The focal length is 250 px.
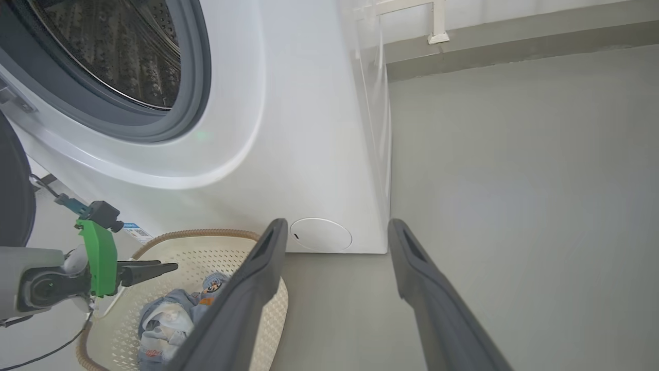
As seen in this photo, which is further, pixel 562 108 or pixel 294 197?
pixel 562 108

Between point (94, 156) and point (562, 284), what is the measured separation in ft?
2.330

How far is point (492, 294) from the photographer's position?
0.347 metres

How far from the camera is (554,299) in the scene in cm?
32.0

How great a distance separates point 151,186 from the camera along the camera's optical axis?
392 mm

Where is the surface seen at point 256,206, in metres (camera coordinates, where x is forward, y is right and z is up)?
(0.377, -0.106, -0.034)

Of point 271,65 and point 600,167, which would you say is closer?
point 271,65

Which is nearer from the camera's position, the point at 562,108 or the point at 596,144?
the point at 596,144

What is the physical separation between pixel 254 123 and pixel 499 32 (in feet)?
3.068

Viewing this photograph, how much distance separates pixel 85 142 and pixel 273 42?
362 millimetres

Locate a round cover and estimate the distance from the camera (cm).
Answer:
[320,234], 40.2 cm

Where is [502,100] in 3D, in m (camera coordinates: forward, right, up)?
(0.652, 0.460, 0.219)

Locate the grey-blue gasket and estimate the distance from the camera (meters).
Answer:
(195, 77), 0.260 meters

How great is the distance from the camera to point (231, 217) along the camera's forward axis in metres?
0.412

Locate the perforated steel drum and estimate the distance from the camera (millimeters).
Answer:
(128, 51), 477 millimeters

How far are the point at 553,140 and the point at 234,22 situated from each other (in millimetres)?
628

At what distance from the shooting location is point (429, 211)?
47.4 centimetres

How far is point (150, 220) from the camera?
477 mm

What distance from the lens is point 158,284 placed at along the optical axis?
444 millimetres

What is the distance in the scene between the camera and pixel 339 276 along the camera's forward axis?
43.1 centimetres

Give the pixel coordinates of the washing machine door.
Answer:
[13,195]
